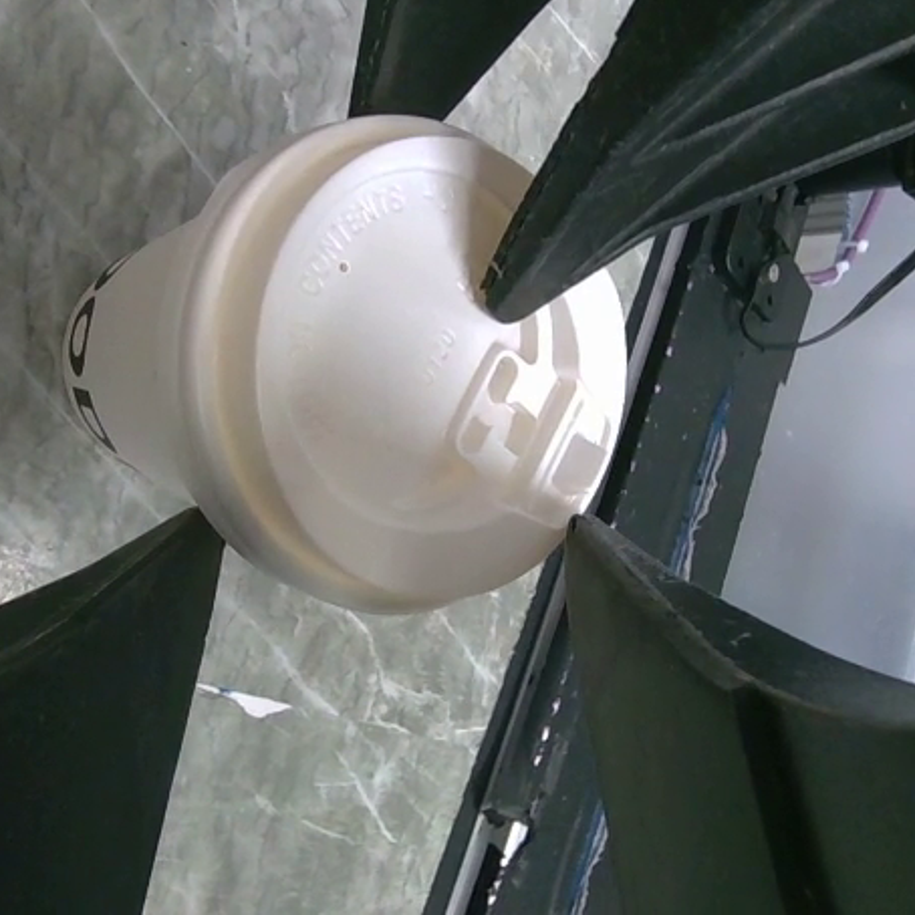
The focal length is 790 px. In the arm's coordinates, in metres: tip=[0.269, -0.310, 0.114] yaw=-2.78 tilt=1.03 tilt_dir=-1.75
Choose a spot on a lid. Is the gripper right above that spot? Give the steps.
Lid: at (438, 436)
Where the gripper would land: (389, 530)
Offset right in the image ~ -0.004 m
Offset up in the image ~ 0.019 m
Image right, in the arm's axes = (cos(yaw), sin(yaw)) = (cos(-2.78), sin(-2.78)) = (-0.935, -0.354)
Image up, in the arm's axes = (-sin(yaw), cos(yaw)) = (0.354, -0.935)
Move = offset right * image right + offset up * image up = -0.004 * (-0.935, -0.354) + 0.019 * (0.354, -0.935) = (0.010, -0.016) m
Goal = tip + move = (0.269, -0.310) + (0.010, -0.016) = (0.279, -0.326) m
Distance to move = sqrt(0.010**2 + (-0.016)**2) = 0.019 m
Lined up (within 0.02 m)? 0.019 < 0.02, so yes
